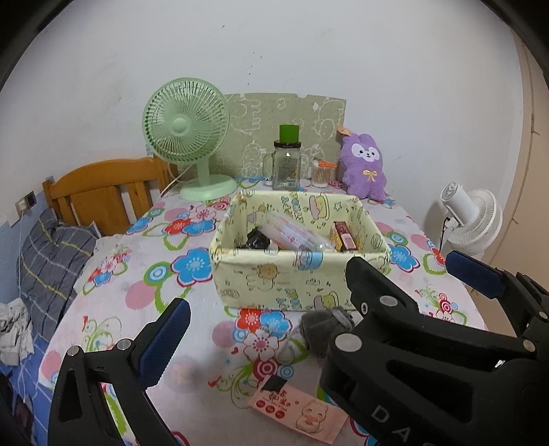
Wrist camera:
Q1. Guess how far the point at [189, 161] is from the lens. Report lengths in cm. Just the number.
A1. 45.6

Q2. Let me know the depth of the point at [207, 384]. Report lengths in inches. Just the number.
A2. 6.8

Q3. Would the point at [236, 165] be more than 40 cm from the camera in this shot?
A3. yep

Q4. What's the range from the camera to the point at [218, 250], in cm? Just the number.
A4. 20.1

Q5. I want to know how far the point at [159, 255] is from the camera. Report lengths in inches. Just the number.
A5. 13.5

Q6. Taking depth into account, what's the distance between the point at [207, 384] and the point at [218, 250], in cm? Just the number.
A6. 14.3

